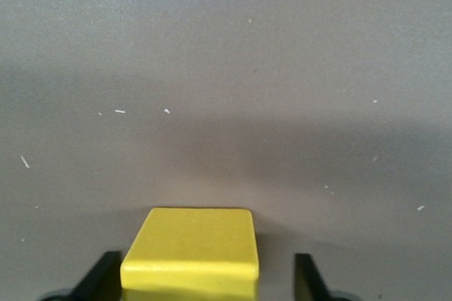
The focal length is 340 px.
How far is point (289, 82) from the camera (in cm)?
15.1
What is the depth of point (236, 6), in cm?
14.4
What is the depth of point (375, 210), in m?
0.165
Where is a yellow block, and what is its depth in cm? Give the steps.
Location: (189, 268)
Opposite edges: (121, 279), (257, 279)
Apparent size = 257 - 121 = 136 px
Actual size ≈ 4.9 cm
Depth = focal length × actual size / apparent size = 340 × 4.9 / 136 = 12.3 cm
